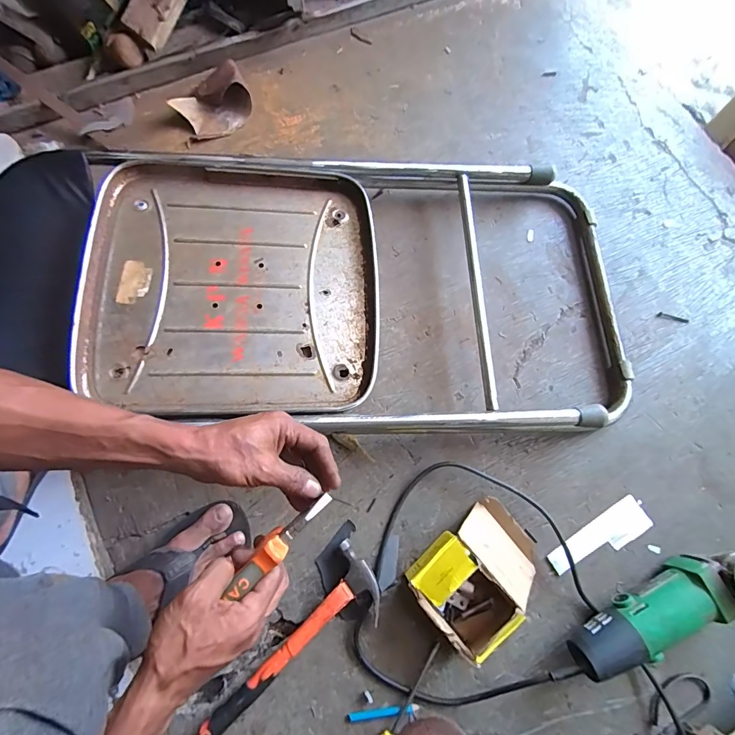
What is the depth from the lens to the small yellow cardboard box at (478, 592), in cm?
49.2
